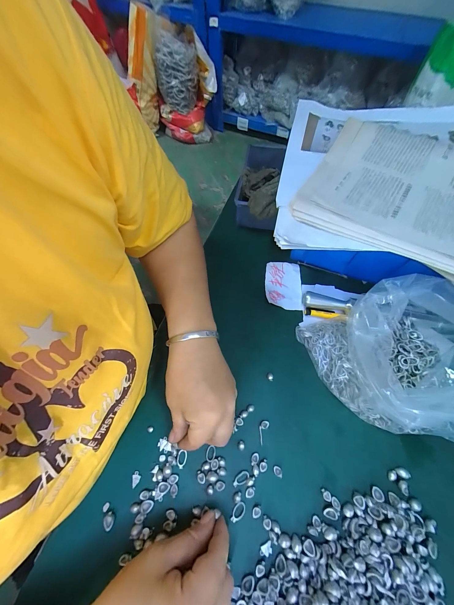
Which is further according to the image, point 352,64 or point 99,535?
point 352,64

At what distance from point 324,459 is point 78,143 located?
340 millimetres

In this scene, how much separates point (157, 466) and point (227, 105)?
2271 mm

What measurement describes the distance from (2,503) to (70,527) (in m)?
0.129

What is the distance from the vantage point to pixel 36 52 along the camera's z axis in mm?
100

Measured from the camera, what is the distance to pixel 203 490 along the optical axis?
0.785 ft

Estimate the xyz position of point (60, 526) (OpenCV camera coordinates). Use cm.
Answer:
(-16.2, 21.8, 22.5)

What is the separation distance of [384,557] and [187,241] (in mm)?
360

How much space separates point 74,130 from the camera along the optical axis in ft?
0.391

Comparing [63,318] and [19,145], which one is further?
[63,318]

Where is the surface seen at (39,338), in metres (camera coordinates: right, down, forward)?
(-0.106, 0.020, 0.131)

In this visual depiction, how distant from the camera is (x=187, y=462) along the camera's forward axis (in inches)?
9.77

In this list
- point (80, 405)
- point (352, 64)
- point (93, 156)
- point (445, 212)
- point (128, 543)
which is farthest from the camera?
point (352, 64)

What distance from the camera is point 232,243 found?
1.237ft

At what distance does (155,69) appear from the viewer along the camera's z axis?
5.904 feet

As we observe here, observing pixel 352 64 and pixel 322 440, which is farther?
pixel 352 64

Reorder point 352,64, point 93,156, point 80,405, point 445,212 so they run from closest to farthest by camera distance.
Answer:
1. point 93,156
2. point 80,405
3. point 445,212
4. point 352,64

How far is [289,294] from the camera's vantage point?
0.332 metres

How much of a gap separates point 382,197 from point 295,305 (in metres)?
0.161

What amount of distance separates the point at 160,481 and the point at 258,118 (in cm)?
214.1

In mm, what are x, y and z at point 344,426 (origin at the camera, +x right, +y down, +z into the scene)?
(134, 142, 264)

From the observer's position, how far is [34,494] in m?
0.154

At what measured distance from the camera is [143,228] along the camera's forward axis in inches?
8.44
